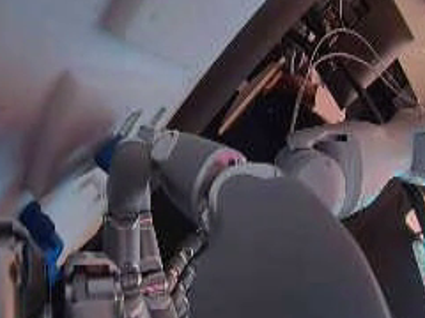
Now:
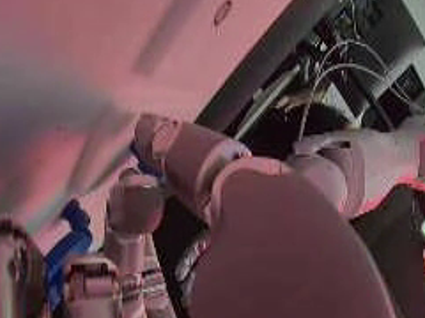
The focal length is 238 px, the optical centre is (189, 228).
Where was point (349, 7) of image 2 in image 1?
[336, 0]
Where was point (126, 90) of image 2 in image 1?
[92, 53]
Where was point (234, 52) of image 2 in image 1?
[227, 23]
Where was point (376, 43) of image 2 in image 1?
[363, 36]
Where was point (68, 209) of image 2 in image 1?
[26, 210]
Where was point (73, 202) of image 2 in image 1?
[32, 201]
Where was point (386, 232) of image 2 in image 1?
[375, 226]
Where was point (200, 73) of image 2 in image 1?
[188, 43]
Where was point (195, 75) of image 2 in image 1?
[182, 43]
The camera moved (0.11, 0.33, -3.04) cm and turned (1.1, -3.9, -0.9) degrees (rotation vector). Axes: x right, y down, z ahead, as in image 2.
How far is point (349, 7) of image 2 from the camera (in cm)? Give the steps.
Same point in image 1: (336, 0)
Lens distortion: too large to triangulate
Depth ~ 82.6 cm
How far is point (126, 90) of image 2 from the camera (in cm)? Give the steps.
Same point in image 1: (92, 53)
Lens distortion: too large to triangulate
Depth ~ 11.1 cm
